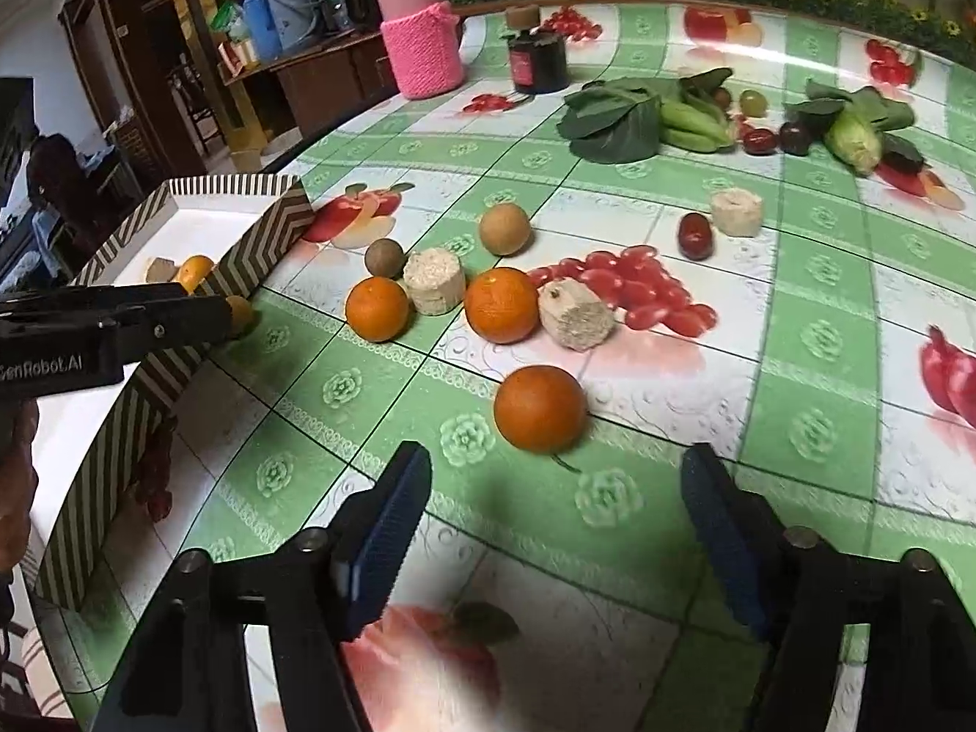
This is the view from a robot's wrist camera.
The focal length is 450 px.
If the small orange fruit at column 499, row 298 were pushed sideways until it fit snugly against the red date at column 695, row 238, which way would it travel in the photo, right or left? right
Cutting the photo along a vertical line between the red date and the small orange fruit at column 499, row 298, which half, left or right, would the red date end up in? right
